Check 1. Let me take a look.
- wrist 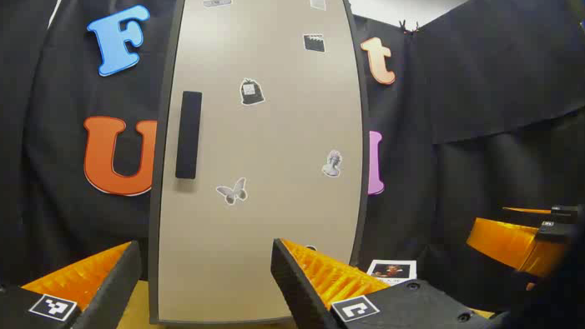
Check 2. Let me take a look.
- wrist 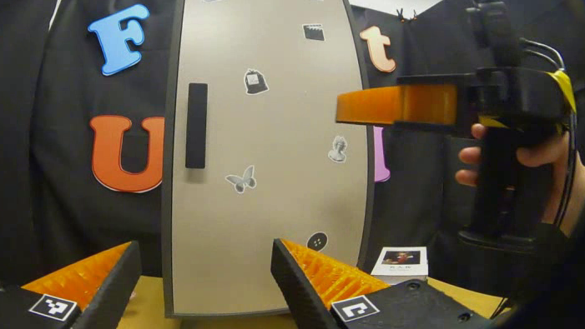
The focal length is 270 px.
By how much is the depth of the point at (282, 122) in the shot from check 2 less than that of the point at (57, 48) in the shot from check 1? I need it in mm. 169 millimeters
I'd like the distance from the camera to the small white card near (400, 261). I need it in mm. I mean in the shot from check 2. 740 millimeters
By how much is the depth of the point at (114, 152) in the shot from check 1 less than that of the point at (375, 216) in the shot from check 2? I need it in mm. 299 millimeters
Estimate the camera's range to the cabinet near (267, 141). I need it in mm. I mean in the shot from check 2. 436 millimeters
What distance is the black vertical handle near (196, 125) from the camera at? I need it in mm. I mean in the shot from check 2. 382 millimeters
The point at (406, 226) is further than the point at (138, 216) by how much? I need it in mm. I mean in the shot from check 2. 293 millimeters
